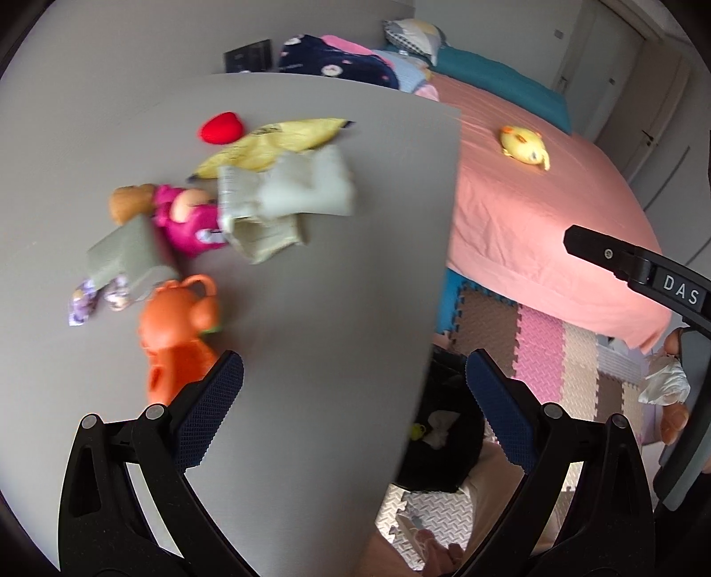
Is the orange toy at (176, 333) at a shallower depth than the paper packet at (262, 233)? yes
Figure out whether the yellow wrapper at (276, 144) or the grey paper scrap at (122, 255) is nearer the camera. The grey paper scrap is closer to the camera.
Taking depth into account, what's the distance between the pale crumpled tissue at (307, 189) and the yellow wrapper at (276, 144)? Estimated: 104mm.
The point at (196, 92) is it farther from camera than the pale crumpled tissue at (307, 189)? yes
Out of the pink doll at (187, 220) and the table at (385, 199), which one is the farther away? The table is further away.
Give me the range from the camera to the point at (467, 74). Looks like 1268mm.
